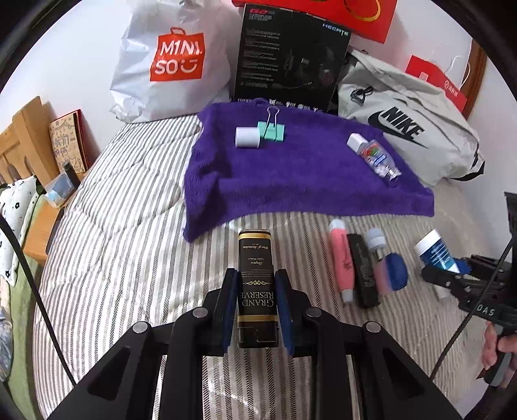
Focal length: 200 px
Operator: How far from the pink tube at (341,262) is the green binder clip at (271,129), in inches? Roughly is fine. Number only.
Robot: 8
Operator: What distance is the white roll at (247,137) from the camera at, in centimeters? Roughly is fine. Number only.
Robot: 25
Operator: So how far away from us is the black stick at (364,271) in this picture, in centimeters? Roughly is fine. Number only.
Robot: 16
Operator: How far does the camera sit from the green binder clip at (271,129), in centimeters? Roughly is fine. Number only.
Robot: 28
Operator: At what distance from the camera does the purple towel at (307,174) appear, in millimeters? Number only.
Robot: 244
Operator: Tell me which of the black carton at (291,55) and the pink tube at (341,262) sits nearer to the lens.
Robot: pink tube
